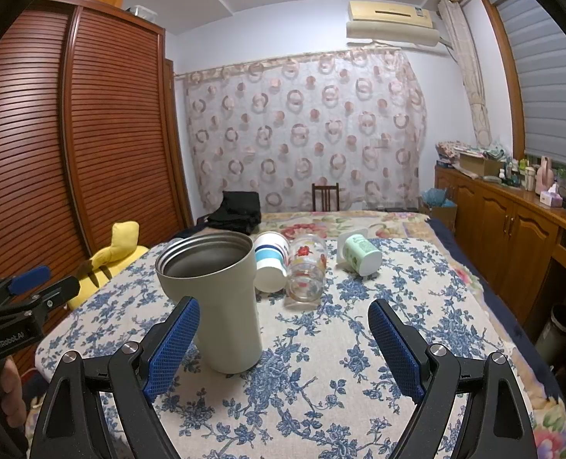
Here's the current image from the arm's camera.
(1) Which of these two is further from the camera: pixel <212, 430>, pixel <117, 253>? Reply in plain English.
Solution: Of pixel <212, 430> and pixel <117, 253>, the one farther from the camera is pixel <117, 253>.
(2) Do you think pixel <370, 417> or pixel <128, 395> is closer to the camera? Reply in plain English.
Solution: In this photo, of pixel <370, 417> and pixel <128, 395>, the one closer to the camera is pixel <128, 395>.
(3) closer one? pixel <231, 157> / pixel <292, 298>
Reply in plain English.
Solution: Between pixel <231, 157> and pixel <292, 298>, the one more in the foreground is pixel <292, 298>.
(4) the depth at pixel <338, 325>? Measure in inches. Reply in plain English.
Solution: The distance from the camera to pixel <338, 325> is 10.7 inches.
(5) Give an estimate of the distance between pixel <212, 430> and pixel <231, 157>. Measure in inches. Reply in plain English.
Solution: The estimated distance from pixel <231, 157> to pixel <212, 430> is 88.1 inches.
